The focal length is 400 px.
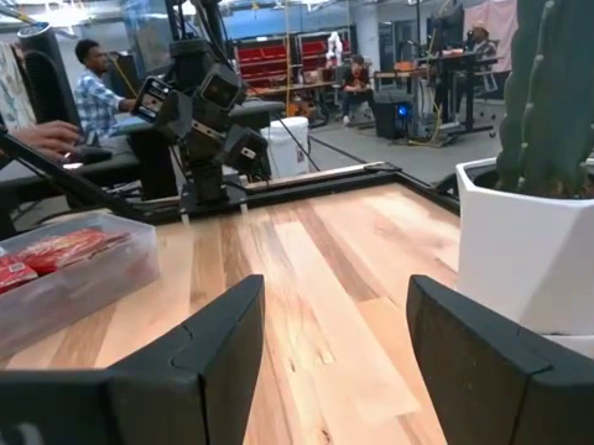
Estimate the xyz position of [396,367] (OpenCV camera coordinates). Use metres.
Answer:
(0.079, 0.116, 0.318)

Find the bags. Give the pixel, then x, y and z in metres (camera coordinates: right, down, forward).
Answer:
(61, 247), at (-0.306, 0.033, 0.514)

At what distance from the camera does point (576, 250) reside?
27.3cm

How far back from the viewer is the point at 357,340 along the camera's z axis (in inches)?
14.18

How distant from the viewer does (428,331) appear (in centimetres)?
9.0

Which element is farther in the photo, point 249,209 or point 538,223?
point 249,209

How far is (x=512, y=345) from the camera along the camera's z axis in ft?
0.218

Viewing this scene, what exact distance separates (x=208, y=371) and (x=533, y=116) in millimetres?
302

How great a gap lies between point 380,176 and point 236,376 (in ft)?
2.577

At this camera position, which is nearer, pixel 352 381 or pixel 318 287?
pixel 352 381

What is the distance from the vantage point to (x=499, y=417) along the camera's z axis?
6.5 centimetres

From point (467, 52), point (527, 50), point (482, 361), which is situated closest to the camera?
point (482, 361)

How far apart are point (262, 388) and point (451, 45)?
4.824 m

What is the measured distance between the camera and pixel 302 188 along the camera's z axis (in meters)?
0.816

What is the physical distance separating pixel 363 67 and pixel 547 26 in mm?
4978

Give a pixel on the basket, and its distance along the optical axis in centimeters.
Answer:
(46, 294), 43.5 centimeters

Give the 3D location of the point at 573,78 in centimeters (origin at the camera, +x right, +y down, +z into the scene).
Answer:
(18.0, -9.4, 25.8)

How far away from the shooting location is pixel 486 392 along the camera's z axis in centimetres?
6.8

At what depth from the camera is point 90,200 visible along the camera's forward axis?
0.732m
